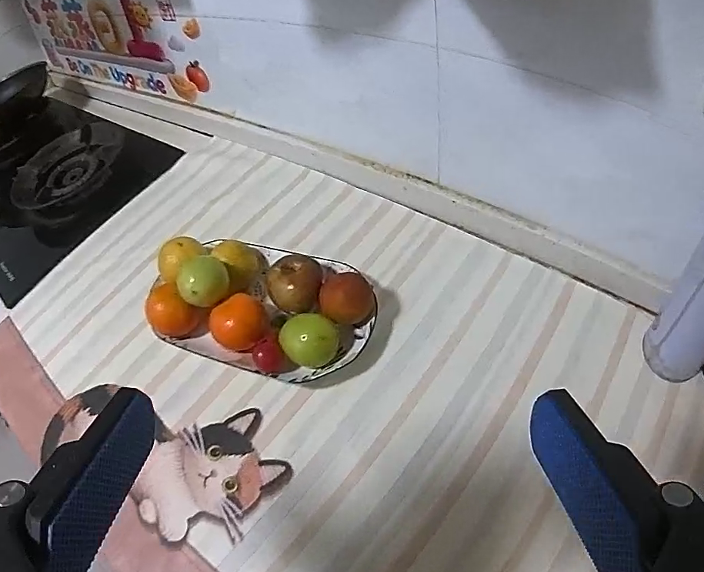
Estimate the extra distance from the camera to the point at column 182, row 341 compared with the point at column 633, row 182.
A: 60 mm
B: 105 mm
B: 105 mm
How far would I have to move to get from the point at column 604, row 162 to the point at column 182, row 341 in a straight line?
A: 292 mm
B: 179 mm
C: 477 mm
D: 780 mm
C: 477 mm
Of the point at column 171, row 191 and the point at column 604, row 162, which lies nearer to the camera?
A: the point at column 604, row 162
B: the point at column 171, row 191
A: the point at column 604, row 162
